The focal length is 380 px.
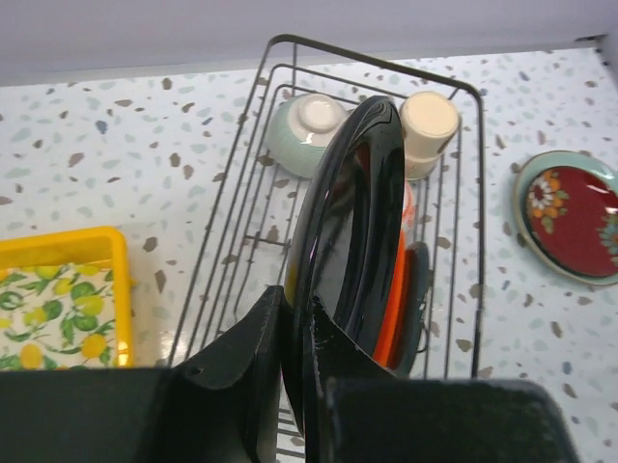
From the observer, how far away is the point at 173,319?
40.6cm

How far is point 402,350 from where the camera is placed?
317 mm

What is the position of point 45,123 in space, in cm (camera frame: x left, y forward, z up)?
(33.4, 46.1, 13.7)

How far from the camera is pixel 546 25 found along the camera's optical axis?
62.7cm

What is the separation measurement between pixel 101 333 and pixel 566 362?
1.737 ft

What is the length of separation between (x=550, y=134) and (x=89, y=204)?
2.141 feet

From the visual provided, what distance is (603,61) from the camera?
685mm

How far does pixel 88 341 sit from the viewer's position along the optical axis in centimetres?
36.8

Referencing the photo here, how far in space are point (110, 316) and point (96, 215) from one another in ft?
0.413

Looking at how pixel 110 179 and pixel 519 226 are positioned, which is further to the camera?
pixel 519 226

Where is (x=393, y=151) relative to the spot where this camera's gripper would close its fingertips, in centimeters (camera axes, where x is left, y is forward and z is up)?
(-5.0, 5.1, 6.8)

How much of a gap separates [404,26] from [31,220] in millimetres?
557

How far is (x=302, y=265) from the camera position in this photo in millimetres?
116

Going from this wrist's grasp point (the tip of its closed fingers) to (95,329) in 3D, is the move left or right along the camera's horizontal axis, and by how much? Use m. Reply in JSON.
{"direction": "left", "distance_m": 0.212}

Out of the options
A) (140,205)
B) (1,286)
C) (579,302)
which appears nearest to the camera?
(1,286)

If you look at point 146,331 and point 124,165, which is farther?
point 124,165

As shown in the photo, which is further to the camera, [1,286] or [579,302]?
[579,302]

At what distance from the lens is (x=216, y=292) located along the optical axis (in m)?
0.422

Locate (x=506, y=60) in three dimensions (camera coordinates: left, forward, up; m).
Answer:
(-0.316, 0.615, 0.288)

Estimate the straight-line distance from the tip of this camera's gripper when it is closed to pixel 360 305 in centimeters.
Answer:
8.4

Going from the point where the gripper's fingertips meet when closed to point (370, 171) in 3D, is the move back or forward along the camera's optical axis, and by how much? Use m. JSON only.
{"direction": "forward", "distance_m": 0.050}

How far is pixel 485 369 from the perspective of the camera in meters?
0.437

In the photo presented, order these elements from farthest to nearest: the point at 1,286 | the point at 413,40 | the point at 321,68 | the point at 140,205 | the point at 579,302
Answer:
the point at 413,40 > the point at 321,68 > the point at 579,302 > the point at 140,205 > the point at 1,286

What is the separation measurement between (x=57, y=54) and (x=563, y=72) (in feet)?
2.498

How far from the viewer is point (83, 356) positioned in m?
0.363

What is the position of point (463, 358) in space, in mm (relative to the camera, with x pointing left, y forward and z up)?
(-174, 437, -145)

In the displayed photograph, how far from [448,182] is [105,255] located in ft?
1.422
